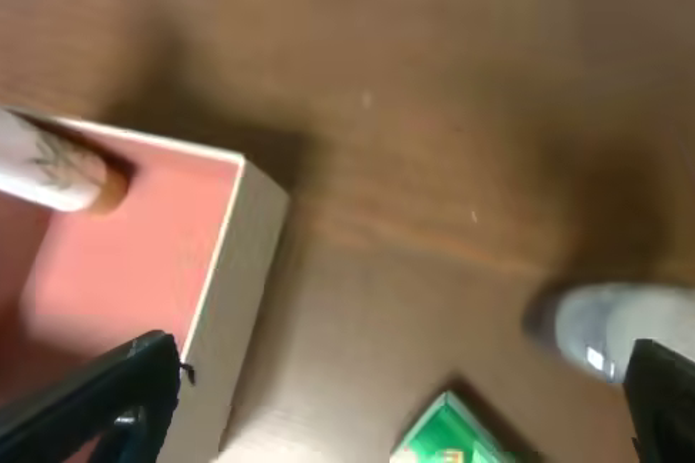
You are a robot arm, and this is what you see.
Operator: For alignment with the bottle at column 16, row 157, what lateral step should the arm take?
1. right 22 centimeters 2. left 22 centimeters
Robot: 2.
Operator: For alignment with the small green-labelled box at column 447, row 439, what lateral step should the arm take?
1. left 3 centimeters 2. right 3 centimeters
Robot: 2.
Operator: Determine, in the wrist camera frame, whether the TCP must shift up or down to point straight at the small green-labelled box.
1. down 2. up
Robot: 1.
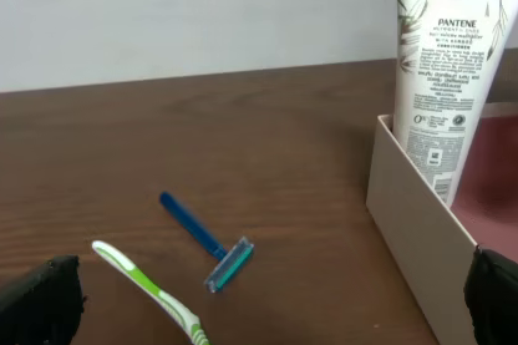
Operator: For alignment with the toothbrush at column 108, row 253, what lateral step should the arm take?
1. right 12 centimeters 2. left 12 centimeters
Robot: 2.
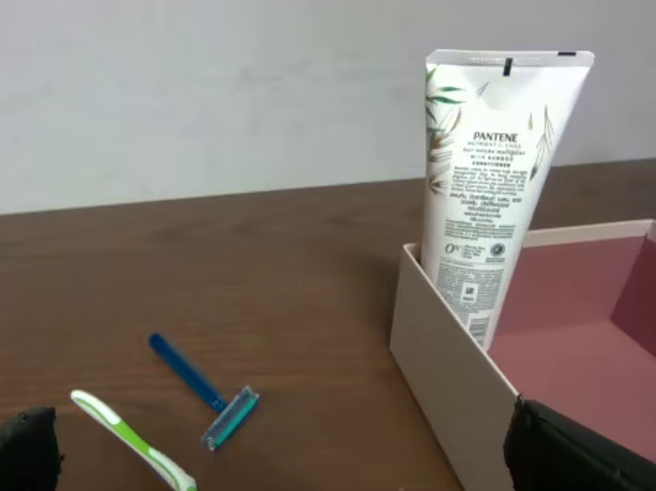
Operator: For alignment with the white Pantene tube, what lateral step should the arm take?
1. left 11 centimeters 2. right 11 centimeters
Robot: 2.
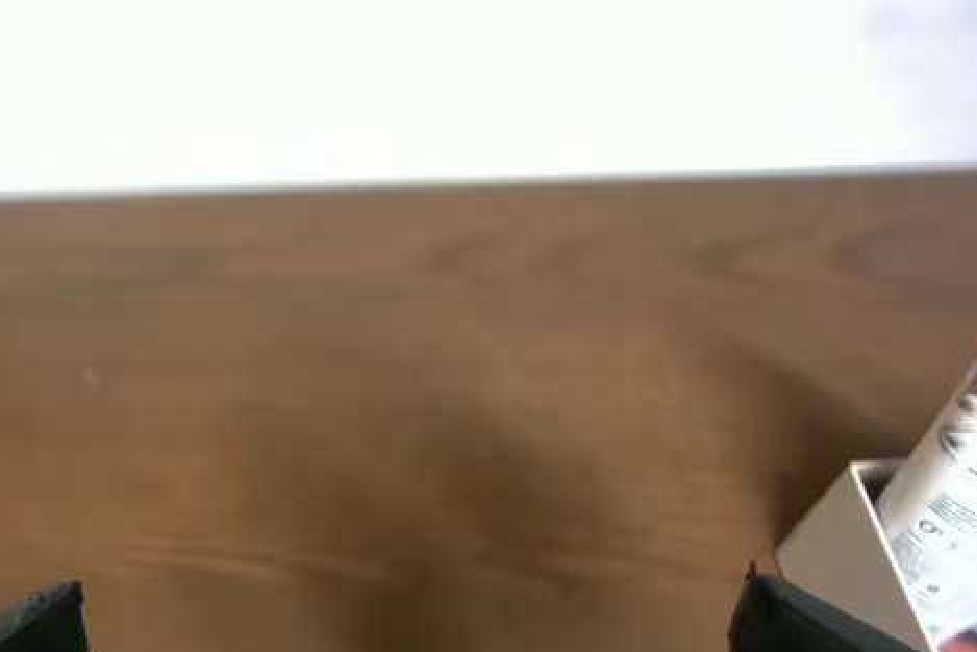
Operator: For alignment with the white tube, what lateral step should the arm take?
1. right 20 centimeters 2. left 20 centimeters
Robot: 1.
